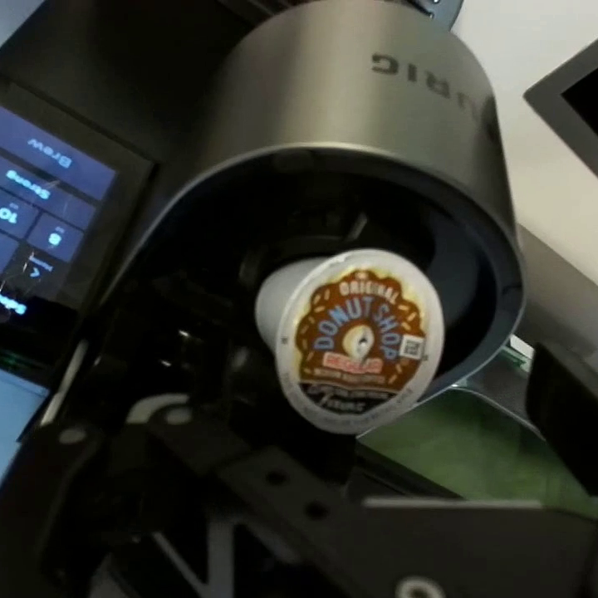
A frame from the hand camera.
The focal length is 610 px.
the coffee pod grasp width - 0.049 metres.
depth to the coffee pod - 0.162 metres.
